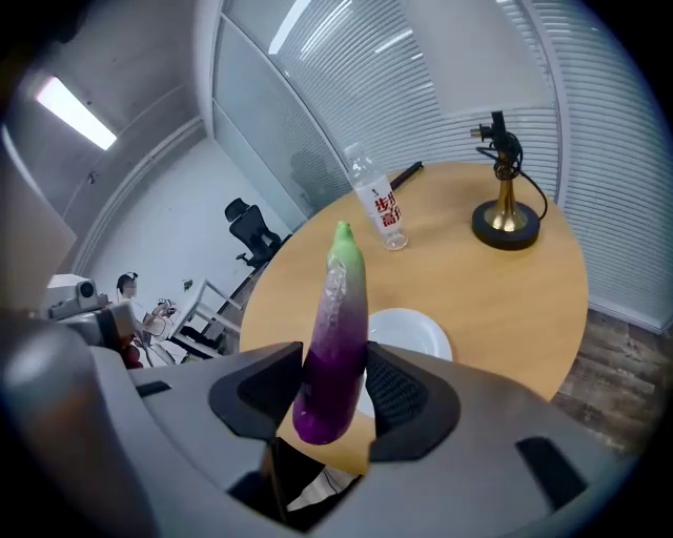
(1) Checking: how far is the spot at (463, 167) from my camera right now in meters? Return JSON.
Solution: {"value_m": 0.419}
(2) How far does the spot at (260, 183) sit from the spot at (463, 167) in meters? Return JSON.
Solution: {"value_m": 2.533}
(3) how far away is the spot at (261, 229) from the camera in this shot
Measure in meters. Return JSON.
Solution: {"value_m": 1.992}
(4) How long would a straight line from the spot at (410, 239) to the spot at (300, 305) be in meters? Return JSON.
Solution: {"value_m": 0.317}
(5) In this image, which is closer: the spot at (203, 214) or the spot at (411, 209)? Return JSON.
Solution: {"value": "spot at (411, 209)"}
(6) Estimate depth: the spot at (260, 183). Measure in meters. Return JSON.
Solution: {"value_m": 2.125}
